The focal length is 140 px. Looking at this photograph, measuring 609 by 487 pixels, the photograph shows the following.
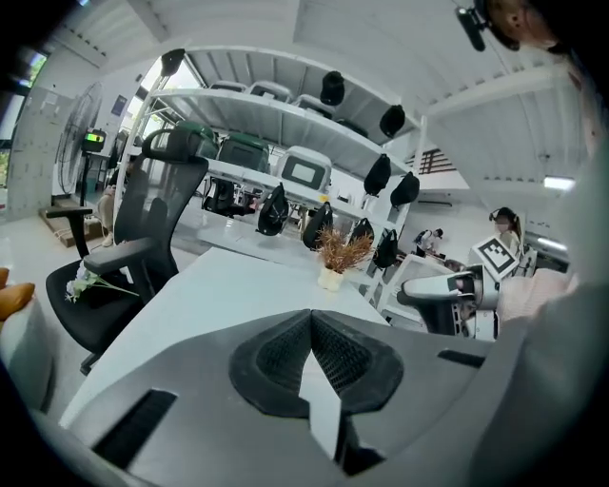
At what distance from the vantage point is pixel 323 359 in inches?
3.52

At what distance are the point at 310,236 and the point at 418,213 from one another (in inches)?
200.27

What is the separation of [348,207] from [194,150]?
3.286ft

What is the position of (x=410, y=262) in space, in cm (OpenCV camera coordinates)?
(74.3, 14.8, 91.0)

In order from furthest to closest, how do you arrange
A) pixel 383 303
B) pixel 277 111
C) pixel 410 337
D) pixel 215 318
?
pixel 383 303, pixel 277 111, pixel 215 318, pixel 410 337

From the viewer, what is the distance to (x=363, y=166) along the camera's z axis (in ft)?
3.596

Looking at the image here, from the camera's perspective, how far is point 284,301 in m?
0.391

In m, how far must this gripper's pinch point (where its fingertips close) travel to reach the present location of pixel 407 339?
0.068

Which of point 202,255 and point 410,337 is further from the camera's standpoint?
point 202,255

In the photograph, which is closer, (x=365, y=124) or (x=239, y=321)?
(x=239, y=321)

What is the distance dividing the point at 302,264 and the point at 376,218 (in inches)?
21.52

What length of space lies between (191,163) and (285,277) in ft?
2.207

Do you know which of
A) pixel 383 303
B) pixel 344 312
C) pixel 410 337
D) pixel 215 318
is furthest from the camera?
pixel 383 303

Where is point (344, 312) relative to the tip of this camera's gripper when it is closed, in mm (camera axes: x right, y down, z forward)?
(109, 167, 310)

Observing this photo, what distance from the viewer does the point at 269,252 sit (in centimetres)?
78.7

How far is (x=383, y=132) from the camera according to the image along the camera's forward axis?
0.735m

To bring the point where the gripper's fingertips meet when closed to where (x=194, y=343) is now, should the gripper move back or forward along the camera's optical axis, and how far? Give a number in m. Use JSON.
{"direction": "back", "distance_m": 0.057}

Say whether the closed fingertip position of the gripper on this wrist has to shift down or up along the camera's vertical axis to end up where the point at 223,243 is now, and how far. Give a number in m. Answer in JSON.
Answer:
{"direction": "up", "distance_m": 0.046}

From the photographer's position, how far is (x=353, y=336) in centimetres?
7.1

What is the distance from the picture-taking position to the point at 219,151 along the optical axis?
70.2cm

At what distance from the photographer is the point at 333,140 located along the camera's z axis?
0.835m

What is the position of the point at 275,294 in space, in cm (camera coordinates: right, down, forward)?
(-9.6, 15.4, 40.8)

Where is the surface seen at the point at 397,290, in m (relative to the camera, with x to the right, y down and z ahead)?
(0.713, 0.384, 1.012)

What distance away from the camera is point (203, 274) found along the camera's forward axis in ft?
1.181

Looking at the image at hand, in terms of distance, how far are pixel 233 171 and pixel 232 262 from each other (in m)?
0.474

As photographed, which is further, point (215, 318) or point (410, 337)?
point (215, 318)

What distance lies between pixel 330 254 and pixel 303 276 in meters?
0.162
